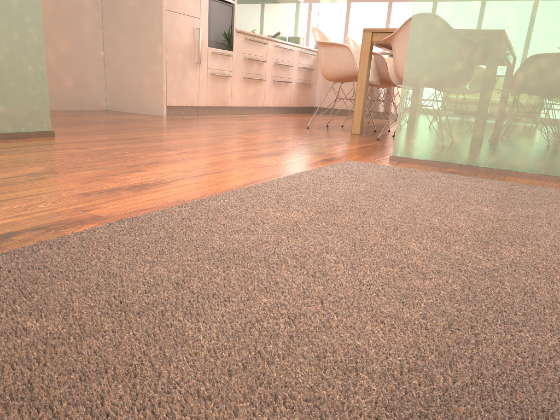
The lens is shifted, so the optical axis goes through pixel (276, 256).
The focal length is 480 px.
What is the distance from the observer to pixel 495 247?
105 cm

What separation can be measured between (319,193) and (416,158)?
3.86 ft

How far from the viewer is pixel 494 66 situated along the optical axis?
220cm

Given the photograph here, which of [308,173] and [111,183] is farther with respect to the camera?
[308,173]

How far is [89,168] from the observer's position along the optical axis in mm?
1726

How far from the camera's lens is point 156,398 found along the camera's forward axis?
46 cm

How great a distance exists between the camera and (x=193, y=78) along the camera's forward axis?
4746 millimetres

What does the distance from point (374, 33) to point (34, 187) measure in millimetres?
3200

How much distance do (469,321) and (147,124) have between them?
327 centimetres

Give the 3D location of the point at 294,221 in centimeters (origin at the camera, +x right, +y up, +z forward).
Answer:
(4, 8, 114)

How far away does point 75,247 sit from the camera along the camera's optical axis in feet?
2.84

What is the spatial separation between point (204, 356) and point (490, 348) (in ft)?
1.19

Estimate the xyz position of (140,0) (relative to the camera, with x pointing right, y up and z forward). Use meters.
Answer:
(-1.20, 2.27, 4.27)

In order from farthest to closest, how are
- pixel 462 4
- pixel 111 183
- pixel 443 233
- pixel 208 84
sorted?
pixel 208 84 → pixel 462 4 → pixel 111 183 → pixel 443 233

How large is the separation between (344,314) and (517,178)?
1.93m

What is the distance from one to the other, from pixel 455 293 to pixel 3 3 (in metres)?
2.38

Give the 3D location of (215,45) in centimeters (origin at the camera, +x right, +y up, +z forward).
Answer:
(-63, 216, 495)

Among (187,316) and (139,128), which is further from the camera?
(139,128)

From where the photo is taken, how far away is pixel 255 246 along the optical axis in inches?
36.7

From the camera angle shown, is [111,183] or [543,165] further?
[543,165]

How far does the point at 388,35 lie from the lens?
373cm

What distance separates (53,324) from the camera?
60 cm

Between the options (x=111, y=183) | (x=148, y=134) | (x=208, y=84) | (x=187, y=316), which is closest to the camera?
(x=187, y=316)
